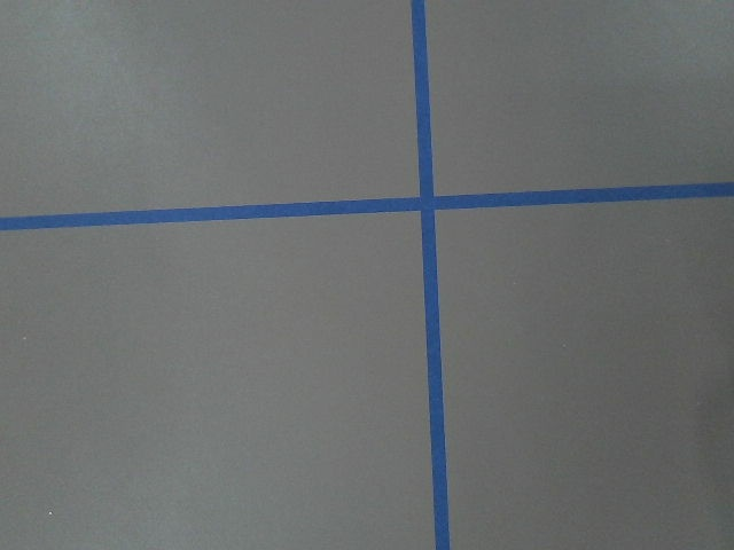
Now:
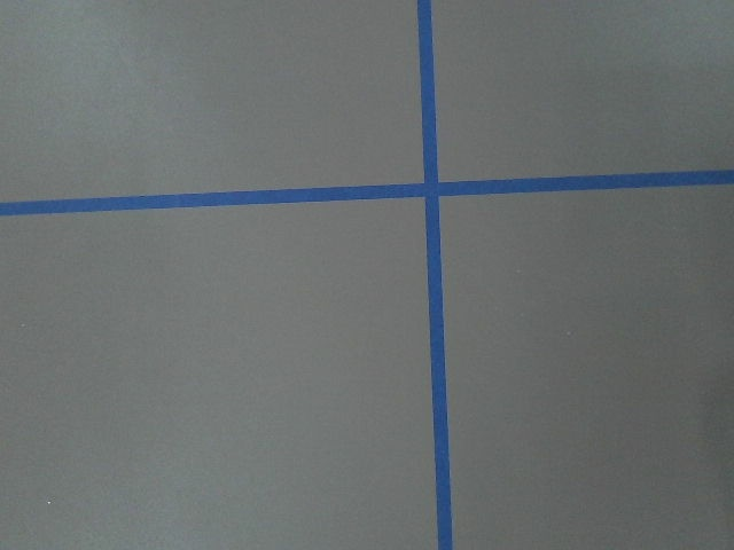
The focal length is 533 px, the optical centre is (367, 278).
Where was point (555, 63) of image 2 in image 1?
[549, 78]
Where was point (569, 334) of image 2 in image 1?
[564, 345]
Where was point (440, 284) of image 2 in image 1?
[437, 297]
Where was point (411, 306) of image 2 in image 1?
[407, 318]
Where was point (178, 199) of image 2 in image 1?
[177, 214]
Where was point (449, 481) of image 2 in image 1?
[445, 492]
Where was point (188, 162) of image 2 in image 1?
[187, 177]
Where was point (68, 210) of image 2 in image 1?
[69, 224]
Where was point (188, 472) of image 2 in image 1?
[188, 483]
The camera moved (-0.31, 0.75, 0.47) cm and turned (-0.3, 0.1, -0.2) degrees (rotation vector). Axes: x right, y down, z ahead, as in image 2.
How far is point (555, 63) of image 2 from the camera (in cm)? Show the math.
Same point in image 1: (549, 78)
Lens distortion: small
Corrected for the turn = (549, 78) rotated by (0.3, -0.1, 0.2) degrees = (549, 76)
Parallax in y = 76 - 63 = 13 px
Pixels from centre = 76 - 278 = -202 px
Depth = (focal length * move down - pixels from centre * move ahead) / parallax = (533 * 0.75 - (-202) * 0.47) / 13 = (399.75 - (-94.94)) / 13 = 494.69 / 13 = 38.1 cm
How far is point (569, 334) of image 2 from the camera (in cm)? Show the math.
Same point in image 1: (564, 345)
Lens distortion: small
Corrected for the turn = (564, 345) rotated by (0.3, -0.1, 0.2) degrees = (563, 343)
Parallax in y = 343 - 334 = 9 px, too small to triangulate
Estimated depth: about 37.2 cm
